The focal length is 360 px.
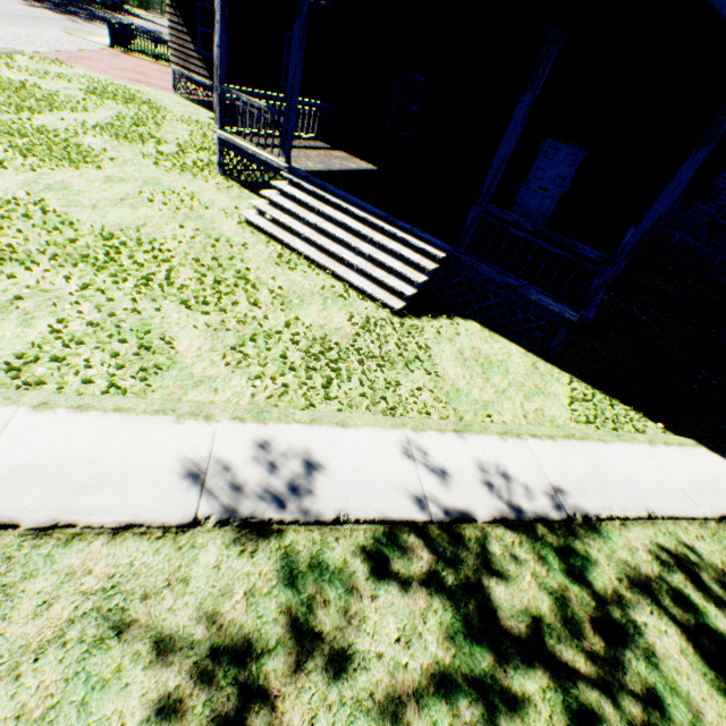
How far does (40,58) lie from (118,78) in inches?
108

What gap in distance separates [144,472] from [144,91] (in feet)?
64.9

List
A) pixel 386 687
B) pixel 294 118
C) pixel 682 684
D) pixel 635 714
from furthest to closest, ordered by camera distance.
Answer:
pixel 294 118
pixel 682 684
pixel 635 714
pixel 386 687

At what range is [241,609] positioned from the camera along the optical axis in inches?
108

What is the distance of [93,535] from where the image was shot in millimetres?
2846

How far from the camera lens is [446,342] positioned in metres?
6.63

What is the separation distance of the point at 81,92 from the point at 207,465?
16836 millimetres

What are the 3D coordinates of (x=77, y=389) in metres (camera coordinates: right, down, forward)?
(-3.04, 0.28, 3.87)

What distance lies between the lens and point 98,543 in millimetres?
2814

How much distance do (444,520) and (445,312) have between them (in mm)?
4569

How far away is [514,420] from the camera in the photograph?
17.8 ft

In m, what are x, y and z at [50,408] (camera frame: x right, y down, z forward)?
(-3.06, 0.45, 3.56)

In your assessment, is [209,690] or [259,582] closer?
[209,690]

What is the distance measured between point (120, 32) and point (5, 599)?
32.2 meters

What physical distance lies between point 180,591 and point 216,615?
32 cm

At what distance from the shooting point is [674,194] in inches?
202

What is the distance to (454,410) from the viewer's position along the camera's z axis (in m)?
5.23

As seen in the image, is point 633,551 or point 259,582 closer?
point 259,582

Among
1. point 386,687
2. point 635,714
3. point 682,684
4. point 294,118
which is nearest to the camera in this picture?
point 386,687

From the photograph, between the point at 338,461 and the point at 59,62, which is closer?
the point at 338,461

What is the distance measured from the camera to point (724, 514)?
16.2 ft

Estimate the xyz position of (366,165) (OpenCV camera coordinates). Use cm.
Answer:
(13, -637, 1168)

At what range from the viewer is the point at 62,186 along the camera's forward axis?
7.32 meters
